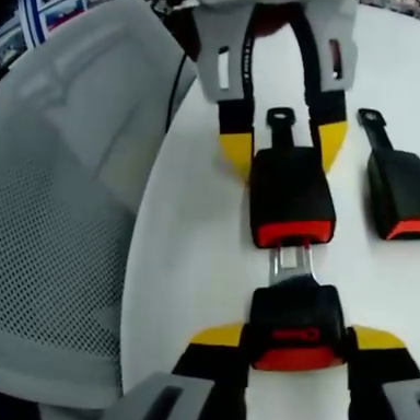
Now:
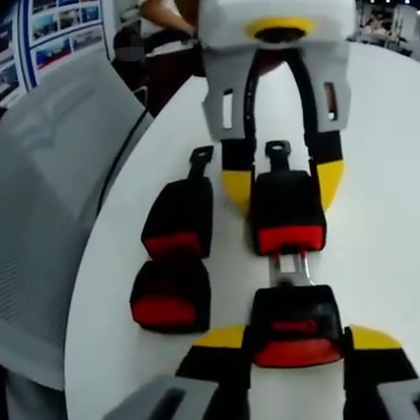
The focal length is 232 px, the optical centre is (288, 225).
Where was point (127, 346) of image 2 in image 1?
hidden
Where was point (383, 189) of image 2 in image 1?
out of view
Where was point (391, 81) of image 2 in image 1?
out of view
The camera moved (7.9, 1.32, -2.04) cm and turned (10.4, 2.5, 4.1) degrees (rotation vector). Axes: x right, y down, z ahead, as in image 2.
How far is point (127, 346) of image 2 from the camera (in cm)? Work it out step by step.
Same point in image 1: hidden, so can't triangulate
Estimated depth ≈ 12.0 cm
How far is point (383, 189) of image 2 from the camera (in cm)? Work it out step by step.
Same point in image 1: out of view, so can't triangulate
Estimated depth ≈ 21.9 cm
